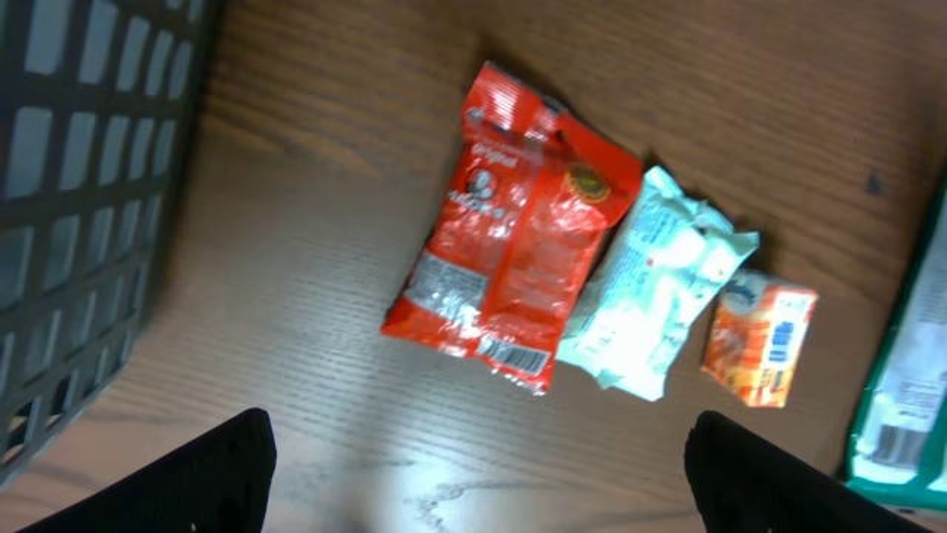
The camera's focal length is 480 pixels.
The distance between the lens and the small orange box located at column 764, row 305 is 27.5 cm.
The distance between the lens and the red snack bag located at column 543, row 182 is 25.9 cm.
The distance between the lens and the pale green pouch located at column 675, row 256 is 28.5 cm.
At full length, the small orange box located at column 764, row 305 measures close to 7.3 cm.
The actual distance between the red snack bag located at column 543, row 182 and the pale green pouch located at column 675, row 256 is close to 9.5 cm.
